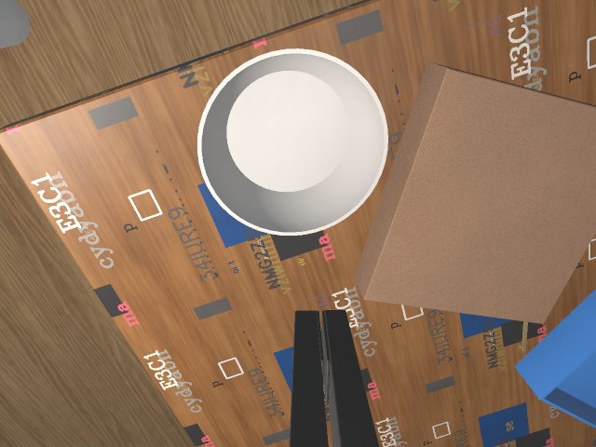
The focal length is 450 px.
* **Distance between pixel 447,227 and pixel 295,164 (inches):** 5
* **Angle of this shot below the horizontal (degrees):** 63
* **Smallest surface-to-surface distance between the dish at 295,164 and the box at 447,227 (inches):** 1
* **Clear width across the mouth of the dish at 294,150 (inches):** 5
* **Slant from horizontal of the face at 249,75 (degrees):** 66
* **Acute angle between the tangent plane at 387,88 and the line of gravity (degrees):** 90
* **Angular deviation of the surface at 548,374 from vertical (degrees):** 0
